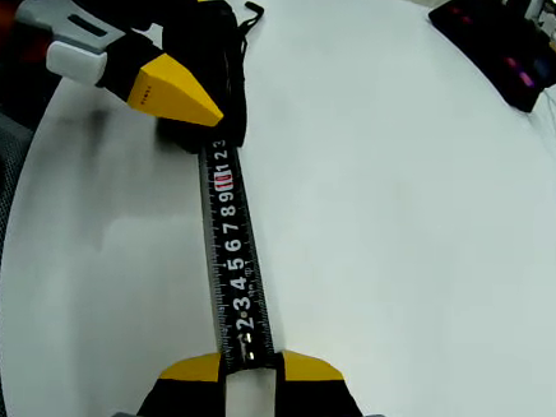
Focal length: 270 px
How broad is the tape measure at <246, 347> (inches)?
0.9 inches

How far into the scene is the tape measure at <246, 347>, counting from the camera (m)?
0.108 meters

